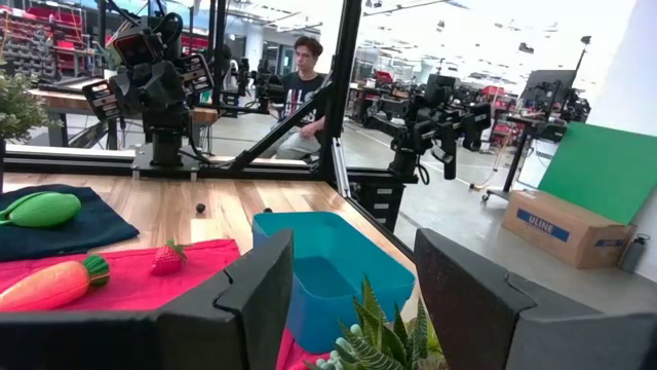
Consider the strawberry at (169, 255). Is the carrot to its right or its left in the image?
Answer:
left
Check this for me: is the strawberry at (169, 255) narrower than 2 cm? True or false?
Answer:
false
